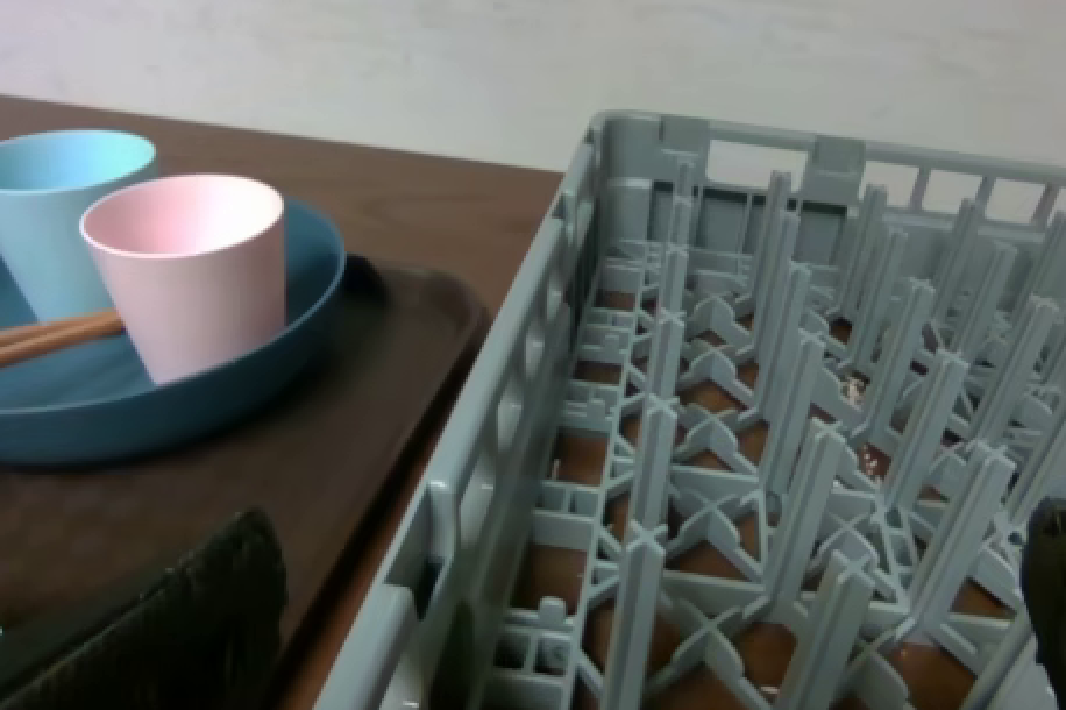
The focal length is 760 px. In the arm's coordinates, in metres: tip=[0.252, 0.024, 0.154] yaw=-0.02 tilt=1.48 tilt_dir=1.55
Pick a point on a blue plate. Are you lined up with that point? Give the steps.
Blue plate: pixel (66, 410)
Where the gripper would land, going straight down: below the picture
Gap right in the picture ≈ -0.197 m
Gap up in the picture ≈ 0.145 m
Picture right, in the arm's axes = (cos(yaw), sin(yaw)) = (cos(-0.02), sin(-0.02)) = (1.000, -0.020)
Picture up, in the arm's axes = (-sin(yaw), cos(yaw)) = (0.020, 1.000)
Move = gap right × picture right + gap up × picture up = -0.197 × (1.000, -0.020) + 0.145 × (0.020, 1.000) = (-0.194, 0.149) m
Target = tip + move = (0.252, 0.024) + (-0.194, 0.149) = (0.058, 0.173) m
Length of the move = √((-0.194)² + 0.149²) = 0.245 m
Lined up (within 0.02 m)? 0.245 ≥ 0.02, so no
